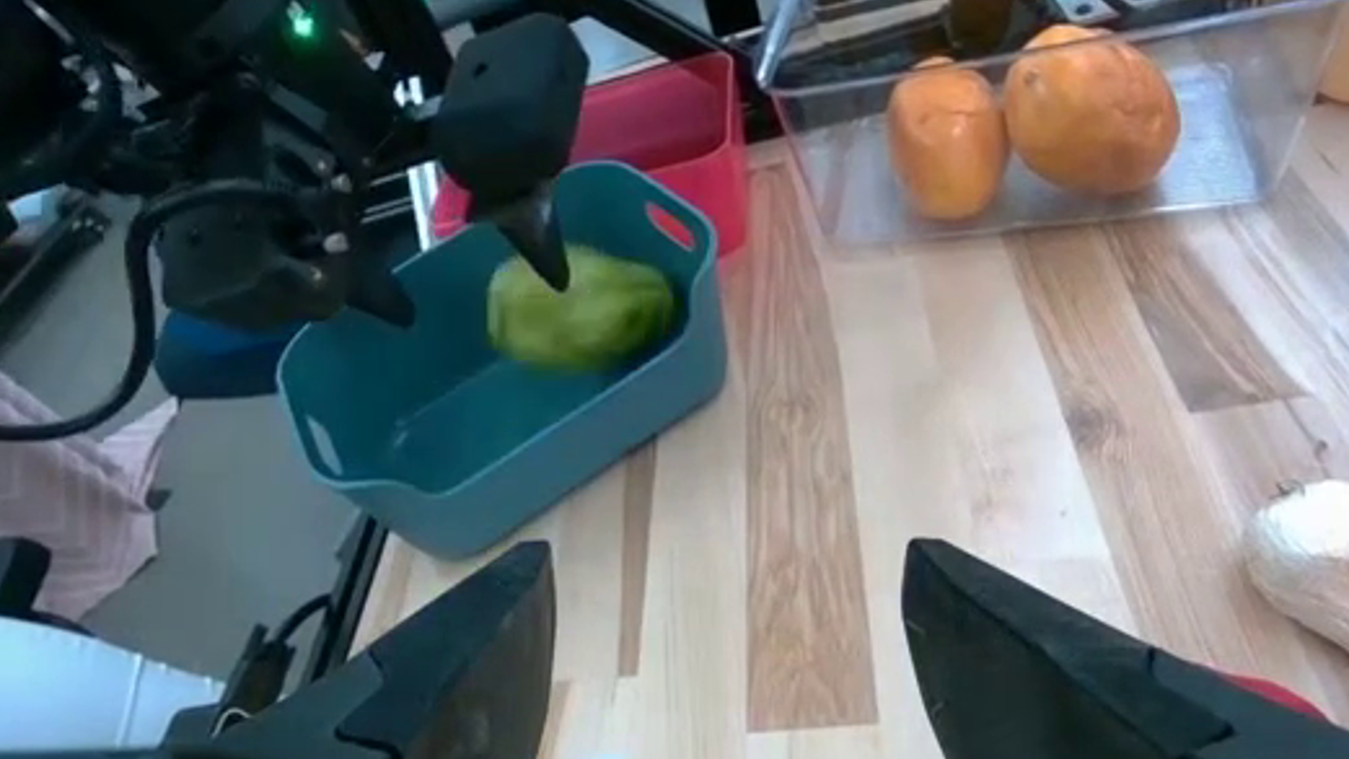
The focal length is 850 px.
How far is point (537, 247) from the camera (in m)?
0.33
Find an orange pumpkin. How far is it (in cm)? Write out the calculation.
Position in the image: (1093, 120)
Opposite edges: (1007, 75), (1172, 151)
Size in pixels = √((1172 - 1007)² + (151 - 75)²) = 182 px
Real size ≈ 8.3 cm
Depth = focal length · real size / size in pixels = 850 · 8.3 / 182 = 38.8 cm
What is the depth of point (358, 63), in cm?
28.0
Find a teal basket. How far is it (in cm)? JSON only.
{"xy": [449, 433], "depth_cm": 46.1}
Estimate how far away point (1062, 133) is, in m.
0.38
